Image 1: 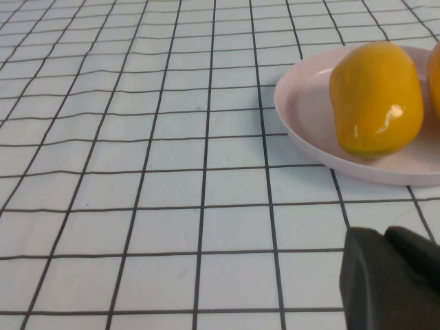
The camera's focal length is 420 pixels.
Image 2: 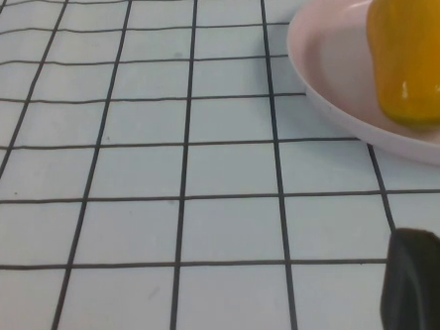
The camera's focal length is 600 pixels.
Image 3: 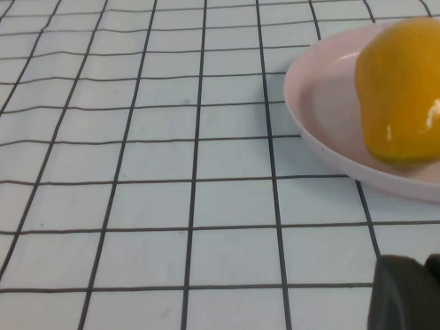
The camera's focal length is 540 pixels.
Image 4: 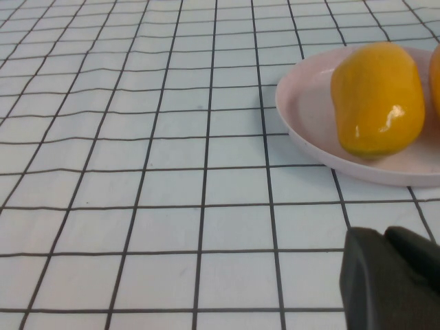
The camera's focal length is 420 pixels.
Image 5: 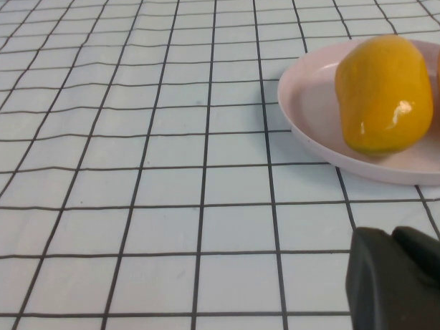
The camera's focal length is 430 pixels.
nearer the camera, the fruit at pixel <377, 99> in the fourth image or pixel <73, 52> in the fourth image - The fruit at pixel <377, 99> in the fourth image.
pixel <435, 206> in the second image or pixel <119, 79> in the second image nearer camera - Pixel <435, 206> in the second image.
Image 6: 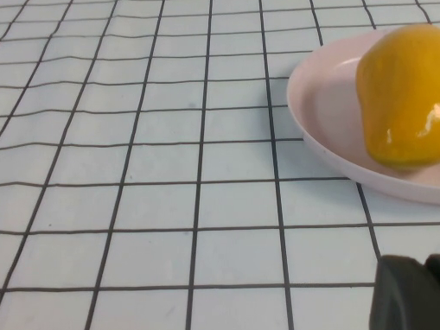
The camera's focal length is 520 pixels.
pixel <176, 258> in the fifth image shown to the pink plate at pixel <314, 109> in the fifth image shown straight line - 18.4 cm.
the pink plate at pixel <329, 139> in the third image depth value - 34.8 cm.
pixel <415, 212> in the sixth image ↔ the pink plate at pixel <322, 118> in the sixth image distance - 10.2 cm.
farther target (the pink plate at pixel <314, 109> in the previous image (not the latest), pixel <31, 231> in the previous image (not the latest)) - The pink plate at pixel <314, 109> in the previous image (not the latest).
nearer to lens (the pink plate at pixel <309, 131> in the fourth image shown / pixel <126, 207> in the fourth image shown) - Pixel <126, 207> in the fourth image shown.
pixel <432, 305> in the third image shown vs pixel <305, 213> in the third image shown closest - Pixel <432, 305> in the third image shown.
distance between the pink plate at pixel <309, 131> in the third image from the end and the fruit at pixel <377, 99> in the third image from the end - 7.0 cm.
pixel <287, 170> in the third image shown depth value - 33.1 cm.
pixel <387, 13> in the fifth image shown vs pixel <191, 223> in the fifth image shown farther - Pixel <387, 13> in the fifth image shown.
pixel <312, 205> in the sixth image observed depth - 30.7 cm.
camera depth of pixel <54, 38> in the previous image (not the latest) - 51.6 cm.
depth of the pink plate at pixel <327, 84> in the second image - 35.6 cm.
